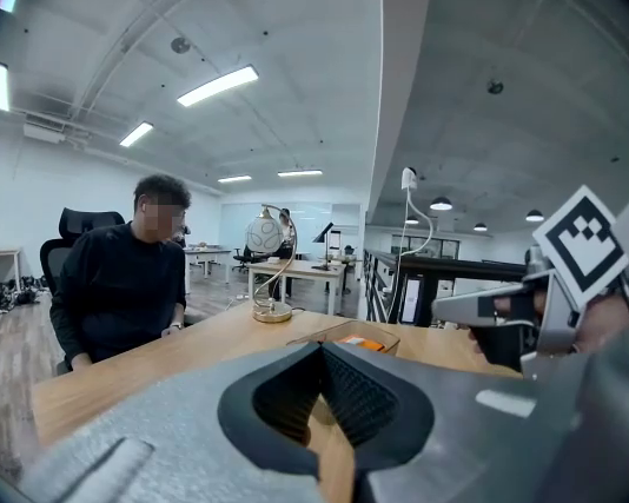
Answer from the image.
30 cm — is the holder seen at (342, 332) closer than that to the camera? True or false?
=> False.
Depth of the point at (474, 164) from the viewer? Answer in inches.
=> 132.8 in.
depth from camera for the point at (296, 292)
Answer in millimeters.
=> 3703 mm.
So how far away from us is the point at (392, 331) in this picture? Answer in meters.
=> 0.560 m.
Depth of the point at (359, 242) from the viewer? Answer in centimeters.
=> 521.9 cm.
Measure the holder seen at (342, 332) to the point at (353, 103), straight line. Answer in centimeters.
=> 387.5 cm.
